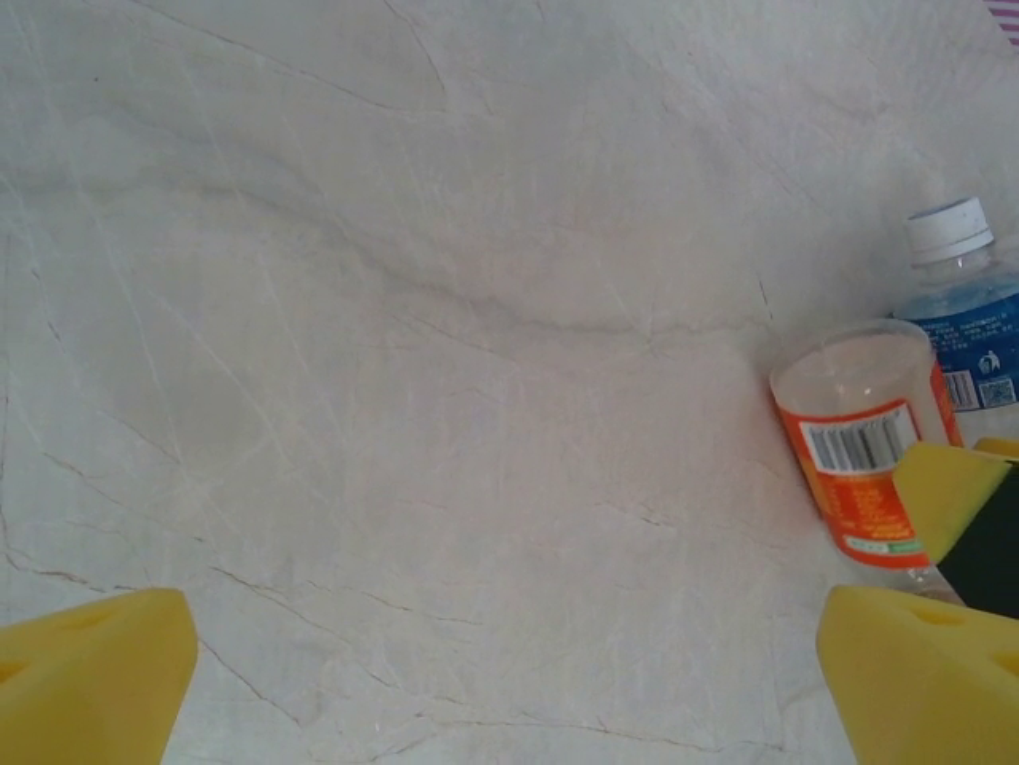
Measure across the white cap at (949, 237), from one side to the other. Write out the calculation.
Real size ≈ 2.3 cm
Edges: (940, 207), (955, 256)
Size in pixels = √((955 − 940)² + (256 − 207)²) = 51 px
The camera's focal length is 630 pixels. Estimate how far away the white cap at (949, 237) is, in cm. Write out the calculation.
Depth = focal length × real size / size in pixels = 630 × 2.3 / 51 = 28.4 cm
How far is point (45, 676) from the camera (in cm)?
6.4
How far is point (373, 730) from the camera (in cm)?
19.7
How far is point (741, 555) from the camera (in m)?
0.266
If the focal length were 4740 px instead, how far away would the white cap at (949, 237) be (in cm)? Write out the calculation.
Depth = focal length × real size / size in pixels = 4740 × 2.3 / 51 = 213.8 cm
